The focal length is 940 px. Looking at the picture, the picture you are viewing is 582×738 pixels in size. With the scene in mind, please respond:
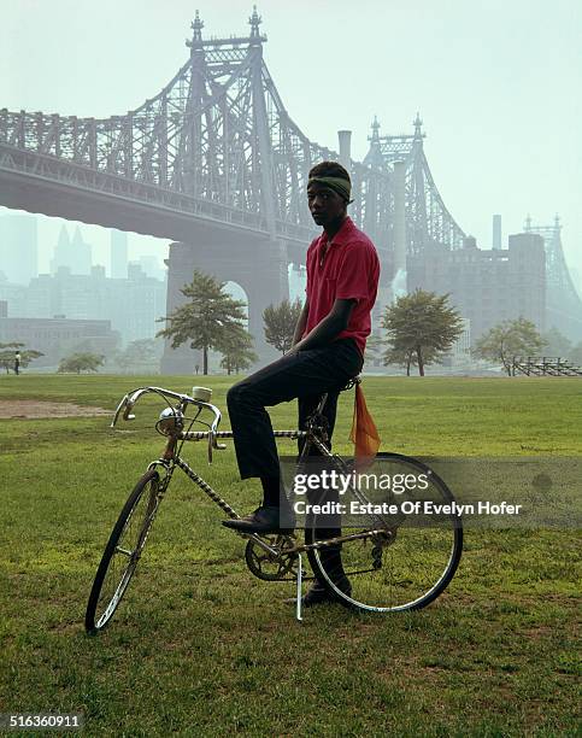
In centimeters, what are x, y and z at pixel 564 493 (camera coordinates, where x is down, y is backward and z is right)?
(94, -709, 207)

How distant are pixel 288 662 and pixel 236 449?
2.67ft

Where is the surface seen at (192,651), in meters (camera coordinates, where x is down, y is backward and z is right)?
(1.04, -3.46, -0.36)

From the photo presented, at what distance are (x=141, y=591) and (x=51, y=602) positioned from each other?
15.7 inches

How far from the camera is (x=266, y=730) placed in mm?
2801

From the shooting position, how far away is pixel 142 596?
4176mm

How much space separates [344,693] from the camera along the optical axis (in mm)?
3031

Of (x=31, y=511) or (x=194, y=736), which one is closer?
(x=194, y=736)

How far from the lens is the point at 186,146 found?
2564 inches

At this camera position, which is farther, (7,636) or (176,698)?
(7,636)

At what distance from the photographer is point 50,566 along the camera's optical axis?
476cm

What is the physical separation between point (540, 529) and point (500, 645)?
233 centimetres

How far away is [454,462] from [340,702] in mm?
1994

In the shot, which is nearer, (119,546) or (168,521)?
(119,546)

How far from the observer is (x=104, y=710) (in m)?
2.91

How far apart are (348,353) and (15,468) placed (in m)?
5.69

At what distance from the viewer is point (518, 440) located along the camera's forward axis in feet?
37.1

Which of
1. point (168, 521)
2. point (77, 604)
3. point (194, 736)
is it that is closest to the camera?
point (194, 736)

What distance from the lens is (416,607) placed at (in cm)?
394

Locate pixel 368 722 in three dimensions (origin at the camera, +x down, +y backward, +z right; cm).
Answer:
(107, -284, 23)

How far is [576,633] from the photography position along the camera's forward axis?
12.1 feet

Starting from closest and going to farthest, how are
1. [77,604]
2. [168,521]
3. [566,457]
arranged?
[77,604]
[168,521]
[566,457]

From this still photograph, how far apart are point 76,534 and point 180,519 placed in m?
0.67
